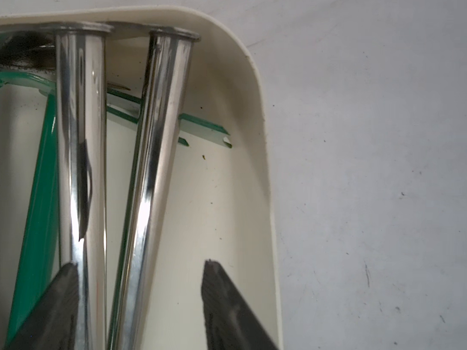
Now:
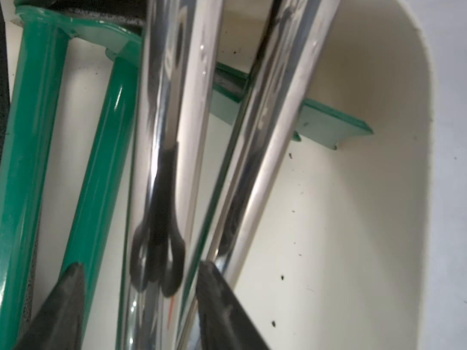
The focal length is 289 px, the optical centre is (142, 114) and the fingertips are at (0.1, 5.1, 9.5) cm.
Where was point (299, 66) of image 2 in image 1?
[170, 96]
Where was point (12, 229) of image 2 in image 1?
out of view
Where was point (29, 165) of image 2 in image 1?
out of view
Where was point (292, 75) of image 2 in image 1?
[166, 103]
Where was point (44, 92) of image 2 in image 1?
out of view
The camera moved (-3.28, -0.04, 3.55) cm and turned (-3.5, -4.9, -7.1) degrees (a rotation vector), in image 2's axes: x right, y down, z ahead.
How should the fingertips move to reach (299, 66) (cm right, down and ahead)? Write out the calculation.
Same point in image 1: (170, 96)
Lens distortion: small
Without the rotation = (170, 96) rotated by (3.5, 4.9, 7.1) degrees = (199, 83)
Shift in x = 199 − 299 = -100 px
Pixels from centre = 199 − 142 = 57 px
Depth = (focal length × move right − pixels from centre × move ahead) ÷ shift = (289 × (-3.28) − 57 × 3.55) ÷ (-100) = (-947.92 − 202.35) ÷ (-100) = -1150.27 ÷ (-100) = 11.5 cm
Right of the camera = (x − centre x) × depth ÷ focal length = (299 − 142) × 11.5 ÷ 289 = 6.2 cm
Down from the camera = (y − centre y) × depth ÷ focal length = (66 − 114) × 11.5 ÷ 289 = -1.9 cm
From the fingertips = (right, down, depth) − fingertips = (6.2, -1.9, 11.5) − (0.1, 5.1, 9.5) = (6.1, -7.0, 2.0) cm
Between the fingers? no
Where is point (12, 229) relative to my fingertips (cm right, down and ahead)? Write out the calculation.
Same point in image 1: out of view, so can't triangulate
Estimated depth ≈ 14.2 cm
Right of the camera ≈ -6.4 cm
Down from the camera ≈ 5.3 cm
From the fingertips = (right, down, depth) − fingertips = (-6.4, 5.3, 14.2) − (0.1, 5.1, 9.5) = (-6.5, 0.2, 4.7) cm
Between the fingers? no
